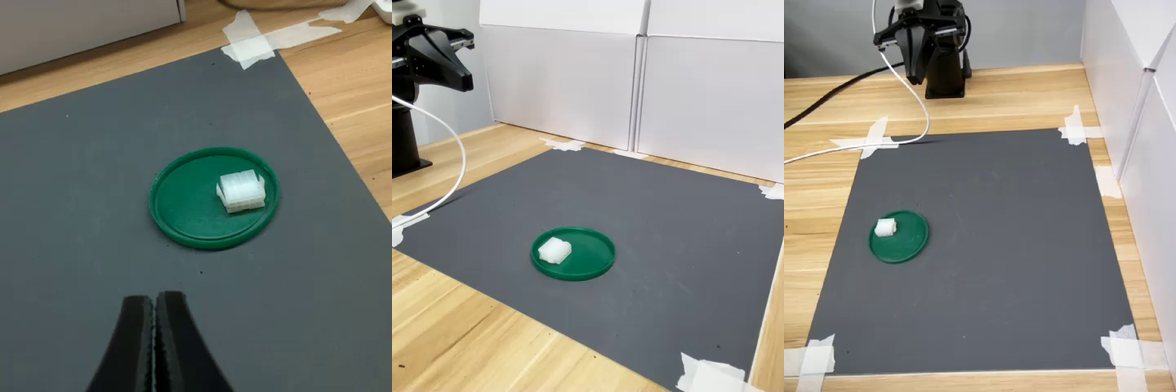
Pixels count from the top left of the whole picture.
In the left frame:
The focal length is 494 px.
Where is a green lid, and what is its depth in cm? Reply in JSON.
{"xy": [184, 205], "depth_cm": 33.5}
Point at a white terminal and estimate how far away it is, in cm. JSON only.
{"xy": [242, 191], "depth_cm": 31.7}
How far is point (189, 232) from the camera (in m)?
0.319
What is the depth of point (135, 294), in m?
0.303
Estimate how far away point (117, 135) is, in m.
0.409
